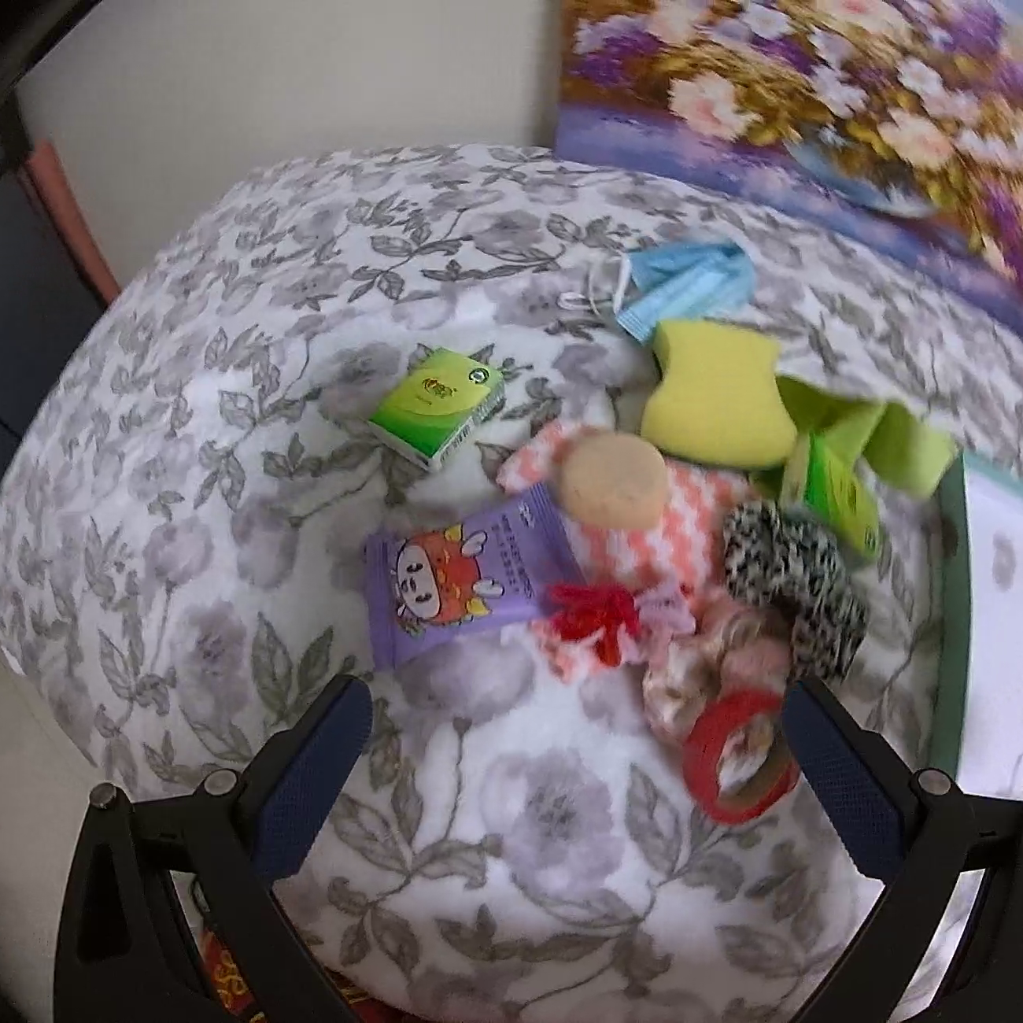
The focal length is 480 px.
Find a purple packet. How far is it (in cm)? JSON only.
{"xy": [481, 573], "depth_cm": 20.4}
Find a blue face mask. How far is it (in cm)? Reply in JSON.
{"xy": [687, 278], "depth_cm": 24.5}
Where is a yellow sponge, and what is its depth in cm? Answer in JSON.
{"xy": [718, 410], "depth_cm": 22.0}
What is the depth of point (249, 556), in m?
0.228
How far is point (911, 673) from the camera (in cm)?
21.4
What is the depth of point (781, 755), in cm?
17.8
